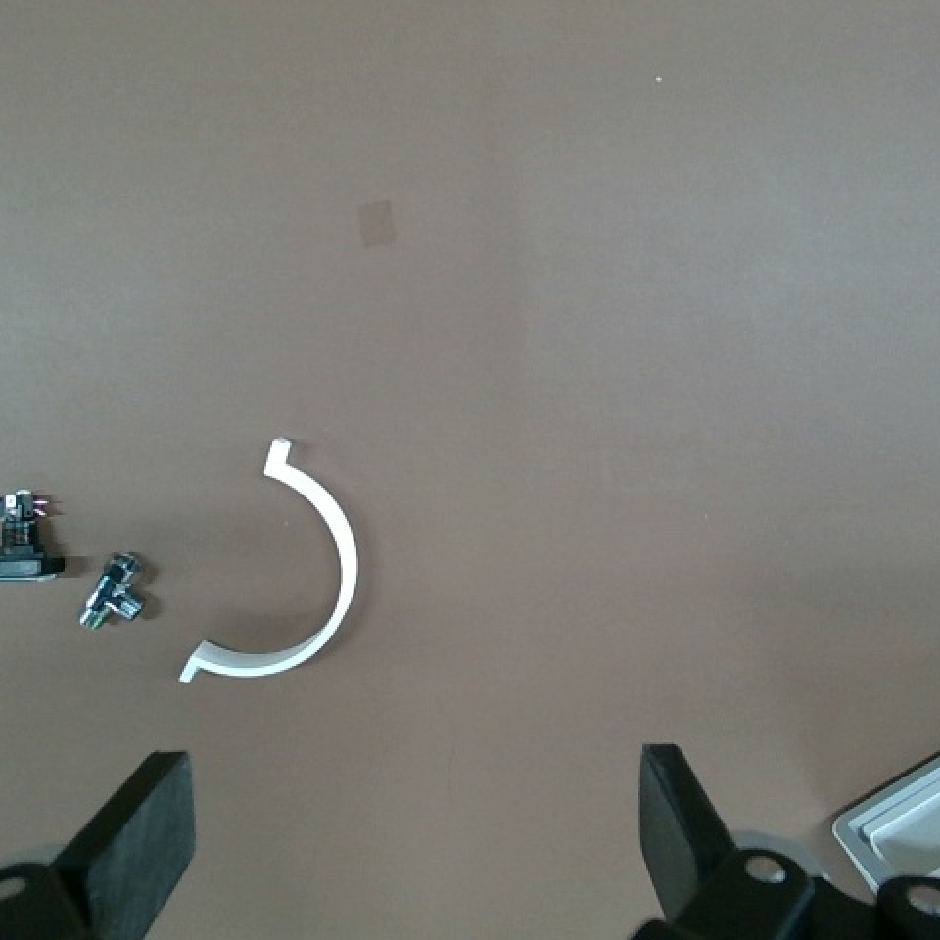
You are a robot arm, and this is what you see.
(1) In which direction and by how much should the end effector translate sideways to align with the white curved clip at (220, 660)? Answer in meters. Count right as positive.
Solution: -0.173
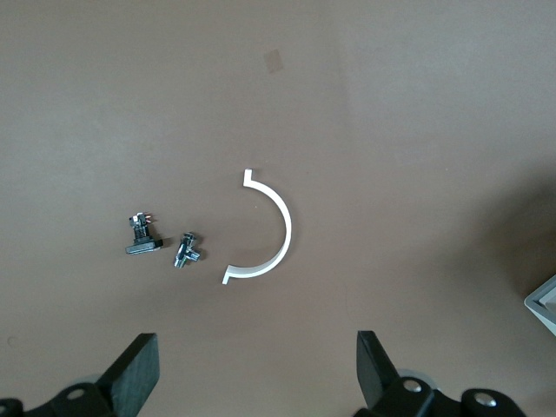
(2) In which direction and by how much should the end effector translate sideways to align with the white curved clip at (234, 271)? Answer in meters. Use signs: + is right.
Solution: -0.066
